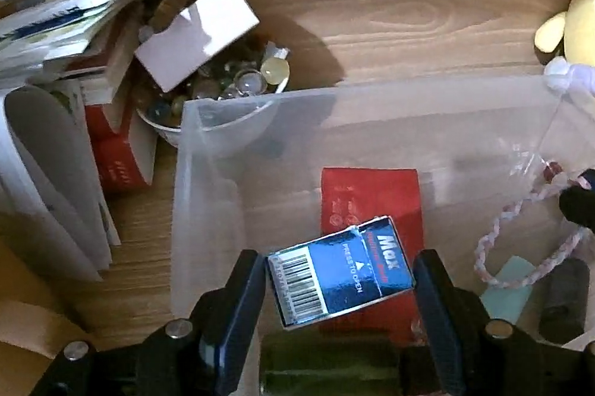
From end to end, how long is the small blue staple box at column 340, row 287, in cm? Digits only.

4.6

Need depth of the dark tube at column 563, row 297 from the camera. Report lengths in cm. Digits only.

15.5

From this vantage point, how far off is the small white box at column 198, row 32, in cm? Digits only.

19.0

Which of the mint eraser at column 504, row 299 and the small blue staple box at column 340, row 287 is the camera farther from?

mint eraser

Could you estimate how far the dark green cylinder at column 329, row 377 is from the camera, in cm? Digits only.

11.8

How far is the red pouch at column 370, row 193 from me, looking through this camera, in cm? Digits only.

19.8

